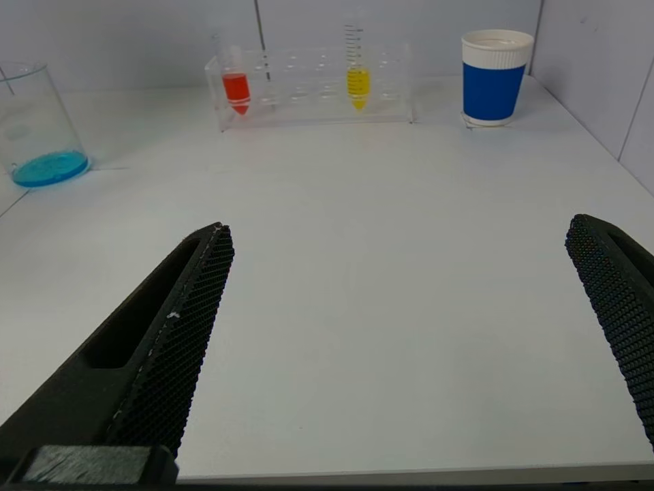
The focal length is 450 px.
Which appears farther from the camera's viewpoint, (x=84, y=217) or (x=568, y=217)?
(x=84, y=217)

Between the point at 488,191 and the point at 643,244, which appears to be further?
the point at 488,191

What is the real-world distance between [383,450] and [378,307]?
0.324 feet

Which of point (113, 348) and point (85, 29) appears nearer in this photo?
point (113, 348)

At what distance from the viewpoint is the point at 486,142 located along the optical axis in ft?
1.566

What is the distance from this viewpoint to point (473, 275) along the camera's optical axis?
0.309 metres

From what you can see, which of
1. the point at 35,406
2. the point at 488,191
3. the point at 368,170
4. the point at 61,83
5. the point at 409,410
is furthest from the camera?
the point at 61,83

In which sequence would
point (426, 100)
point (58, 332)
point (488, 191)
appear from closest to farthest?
point (58, 332), point (488, 191), point (426, 100)

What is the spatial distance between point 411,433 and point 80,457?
0.187 m

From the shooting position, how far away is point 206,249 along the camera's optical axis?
0.366 ft

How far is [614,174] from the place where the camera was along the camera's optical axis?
40.2 cm

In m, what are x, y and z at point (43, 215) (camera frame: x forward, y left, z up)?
(0.428, 0.258, 0.027)

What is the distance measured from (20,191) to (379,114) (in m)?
0.391

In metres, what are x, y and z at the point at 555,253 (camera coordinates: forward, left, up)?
(0.320, -0.172, -0.006)

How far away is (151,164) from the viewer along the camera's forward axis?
496 mm

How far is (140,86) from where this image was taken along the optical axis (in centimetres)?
71.1

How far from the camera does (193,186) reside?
44.9cm

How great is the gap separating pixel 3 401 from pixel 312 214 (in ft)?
0.790

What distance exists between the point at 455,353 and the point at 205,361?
14.9 cm

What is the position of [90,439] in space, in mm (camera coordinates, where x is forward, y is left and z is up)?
(68, 35, -29)

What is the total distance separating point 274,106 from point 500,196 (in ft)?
0.994

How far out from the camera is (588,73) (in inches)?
18.94

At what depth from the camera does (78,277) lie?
0.349 m
